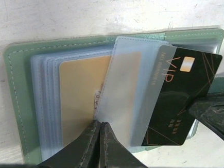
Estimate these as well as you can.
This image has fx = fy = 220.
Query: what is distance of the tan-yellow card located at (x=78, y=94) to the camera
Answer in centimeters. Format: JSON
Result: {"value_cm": 14.2}
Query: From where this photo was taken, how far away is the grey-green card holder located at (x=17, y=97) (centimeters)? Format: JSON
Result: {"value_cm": 12.9}
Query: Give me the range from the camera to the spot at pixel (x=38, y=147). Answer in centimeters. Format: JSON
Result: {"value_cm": 14.9}
